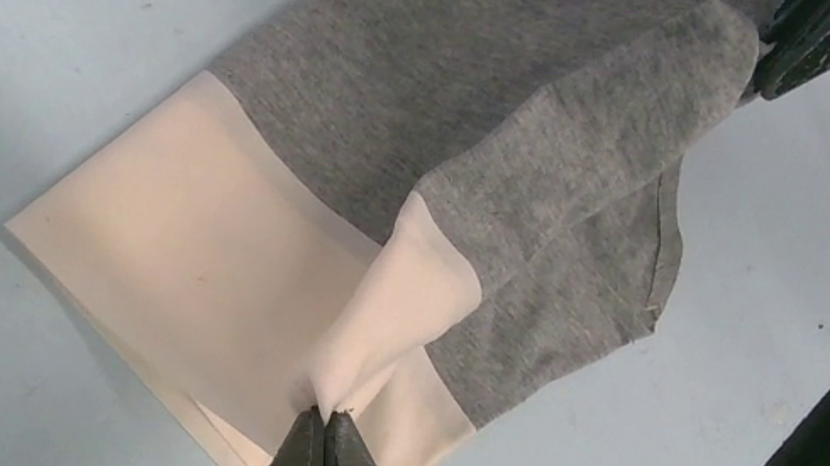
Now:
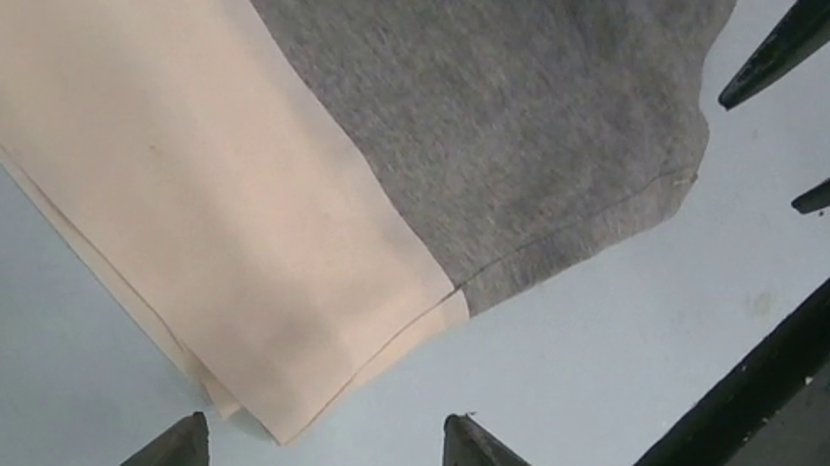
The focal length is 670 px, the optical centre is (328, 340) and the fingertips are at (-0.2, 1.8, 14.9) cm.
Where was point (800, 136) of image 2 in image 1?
[790, 264]
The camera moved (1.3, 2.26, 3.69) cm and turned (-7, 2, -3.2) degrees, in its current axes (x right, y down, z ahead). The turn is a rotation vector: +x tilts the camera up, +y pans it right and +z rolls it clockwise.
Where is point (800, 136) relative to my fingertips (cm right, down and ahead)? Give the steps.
Same point in image 1: (790, 264)
Lens distortion: small
With the camera's turn undone = (790, 264) rotated by (7, -2, 3.2) degrees = (770, 208)
Shift in y = 208 − 136 = 72 px
Pixels from centre = 208 − 340 = -132 px
Depth = (focal length × move down − pixels from centre × move ahead) ÷ shift = (670 × 2.26 − (-132) × 3.69) ÷ 72 = (1514.2 − (-487.08)) ÷ 72 = 2001.28 ÷ 72 = 27.8 cm
Right of the camera ≈ 19.8 cm
Down from the camera ≈ -8.5 cm
From the fingertips = (right, down, depth) − fingertips = (19.8, -8.5, 27.8) − (-0.2, 1.8, 14.9) = (20.0, -10.3, 12.9) cm
Between the fingers? no
